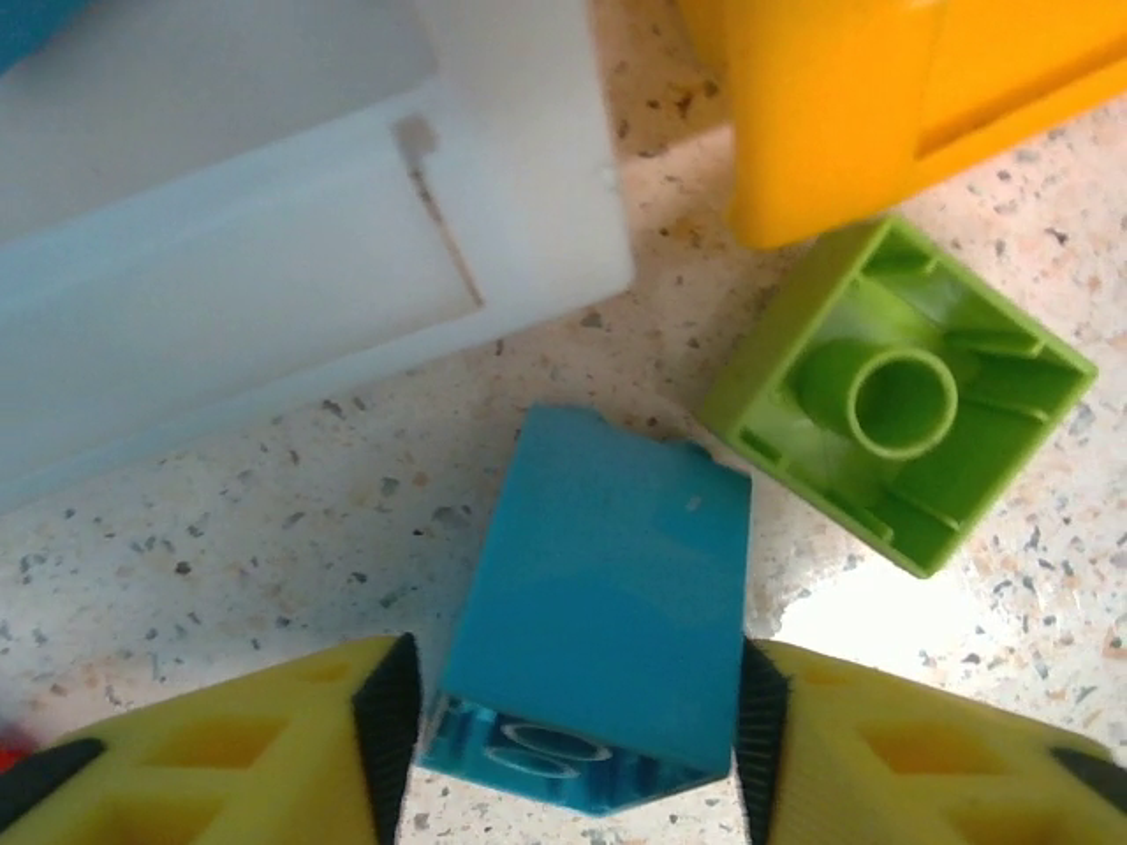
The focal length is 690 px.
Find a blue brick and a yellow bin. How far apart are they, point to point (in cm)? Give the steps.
Blue brick: pixel (589, 685), depth: about 7.0 cm
Yellow bin: pixel (867, 101), depth: about 5.8 cm
Gap across the image: about 5.9 cm
Depth gap = 7.0 - 5.8 = 1.2 cm
Total distance = sqrt(gap across the image^2 + depth gap^2) = sqrt(5.9^2 + 1.2^2) = 6.0 cm
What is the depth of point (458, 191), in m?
0.056
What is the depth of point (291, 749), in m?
0.061
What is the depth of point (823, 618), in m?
0.108
